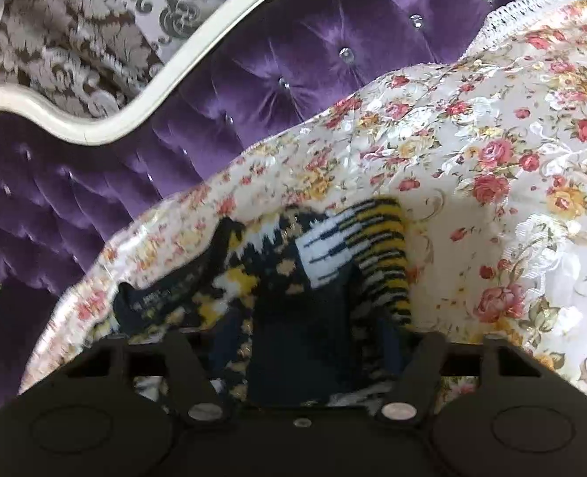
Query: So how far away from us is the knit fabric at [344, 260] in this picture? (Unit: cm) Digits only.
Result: 17.7
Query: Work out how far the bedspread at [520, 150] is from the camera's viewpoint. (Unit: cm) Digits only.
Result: 16.5
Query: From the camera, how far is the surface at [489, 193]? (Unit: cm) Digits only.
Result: 16.3
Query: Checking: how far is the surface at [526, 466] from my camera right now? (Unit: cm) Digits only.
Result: 3.3
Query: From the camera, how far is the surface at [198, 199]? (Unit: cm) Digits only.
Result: 39.8
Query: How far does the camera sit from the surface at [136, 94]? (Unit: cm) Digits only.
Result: 50.6
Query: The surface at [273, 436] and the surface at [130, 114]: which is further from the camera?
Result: surface at [130, 114]
